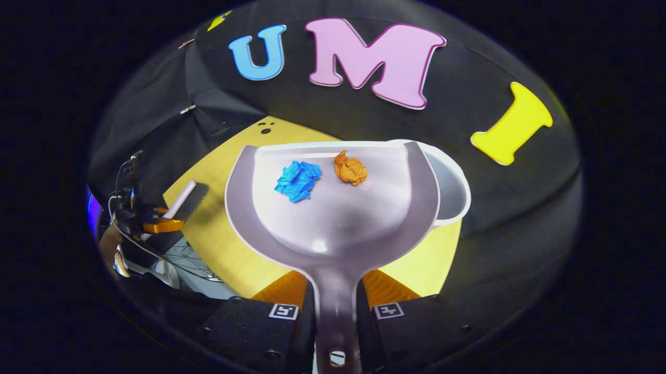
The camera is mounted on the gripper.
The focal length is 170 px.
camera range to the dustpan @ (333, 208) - 6.3 inches.
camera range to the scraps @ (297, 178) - 6.5 inches.
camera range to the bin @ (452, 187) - 10.5 inches.
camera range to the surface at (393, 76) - 12.1 inches.
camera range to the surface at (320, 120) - 24.9 inches.
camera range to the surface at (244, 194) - 6.0 inches.
